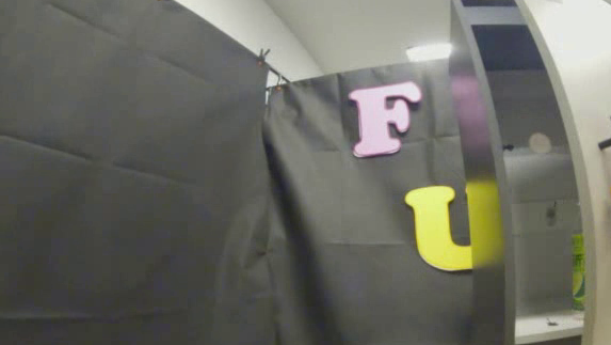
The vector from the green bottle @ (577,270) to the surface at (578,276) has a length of 0.01 m.
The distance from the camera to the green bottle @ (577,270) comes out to 0.38 m.
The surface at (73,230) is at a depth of 0.59 m.
